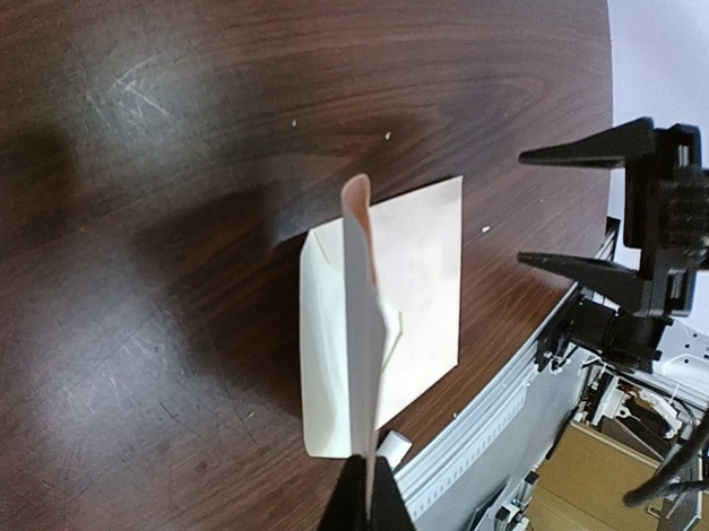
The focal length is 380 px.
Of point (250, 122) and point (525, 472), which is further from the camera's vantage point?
point (525, 472)

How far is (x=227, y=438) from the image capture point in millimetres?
180

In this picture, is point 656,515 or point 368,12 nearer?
point 368,12

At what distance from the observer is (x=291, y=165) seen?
0.531 feet

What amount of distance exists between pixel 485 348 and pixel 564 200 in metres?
0.188

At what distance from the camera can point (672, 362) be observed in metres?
0.334

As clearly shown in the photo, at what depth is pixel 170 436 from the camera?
15.7 cm

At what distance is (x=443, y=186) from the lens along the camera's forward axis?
23.1 cm

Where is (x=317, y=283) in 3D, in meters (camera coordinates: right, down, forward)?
(-0.019, 0.009, 0.189)

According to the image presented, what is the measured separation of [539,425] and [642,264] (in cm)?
55.6

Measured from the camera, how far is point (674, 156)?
0.144 metres

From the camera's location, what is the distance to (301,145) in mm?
162

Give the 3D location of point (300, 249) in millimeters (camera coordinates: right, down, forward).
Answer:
(-26, -8, 178)

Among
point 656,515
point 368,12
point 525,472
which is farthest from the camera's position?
point 656,515

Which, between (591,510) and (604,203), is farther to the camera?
(591,510)

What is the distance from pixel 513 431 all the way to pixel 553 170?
1.219 ft

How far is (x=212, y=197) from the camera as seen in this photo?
5.64 inches

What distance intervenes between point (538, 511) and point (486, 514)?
2.160m

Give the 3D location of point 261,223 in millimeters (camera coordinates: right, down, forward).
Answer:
(-40, -18, 161)

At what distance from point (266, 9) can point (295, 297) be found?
133 mm

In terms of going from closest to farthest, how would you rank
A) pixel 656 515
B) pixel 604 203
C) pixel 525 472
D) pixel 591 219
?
pixel 591 219
pixel 604 203
pixel 525 472
pixel 656 515

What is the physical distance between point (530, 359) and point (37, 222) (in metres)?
0.494

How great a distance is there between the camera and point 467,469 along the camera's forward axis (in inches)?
16.33
